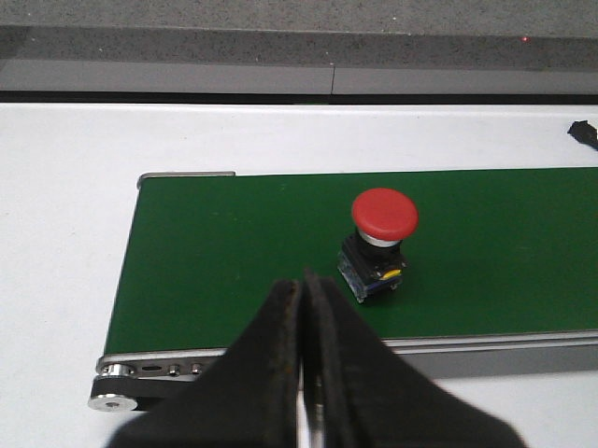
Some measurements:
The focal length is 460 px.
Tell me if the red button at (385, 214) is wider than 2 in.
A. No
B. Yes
A
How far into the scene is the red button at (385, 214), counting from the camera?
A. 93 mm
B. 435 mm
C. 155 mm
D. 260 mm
D
